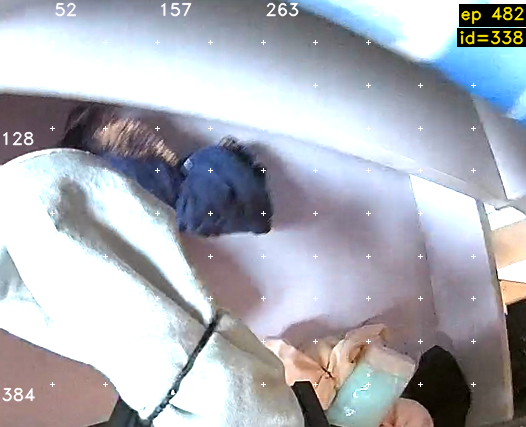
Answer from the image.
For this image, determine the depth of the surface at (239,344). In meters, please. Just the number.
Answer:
0.095
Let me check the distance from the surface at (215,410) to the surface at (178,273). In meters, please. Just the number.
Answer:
0.035
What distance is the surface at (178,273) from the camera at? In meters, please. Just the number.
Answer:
0.099
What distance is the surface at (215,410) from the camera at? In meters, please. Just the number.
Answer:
0.080
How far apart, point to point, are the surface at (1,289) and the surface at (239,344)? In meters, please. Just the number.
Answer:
0.062
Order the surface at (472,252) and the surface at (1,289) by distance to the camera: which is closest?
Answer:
surface at (1,289)
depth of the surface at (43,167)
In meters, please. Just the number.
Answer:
0.091
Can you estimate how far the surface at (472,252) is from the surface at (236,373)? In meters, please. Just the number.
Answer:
0.369
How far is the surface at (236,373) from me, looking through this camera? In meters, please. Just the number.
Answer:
0.085
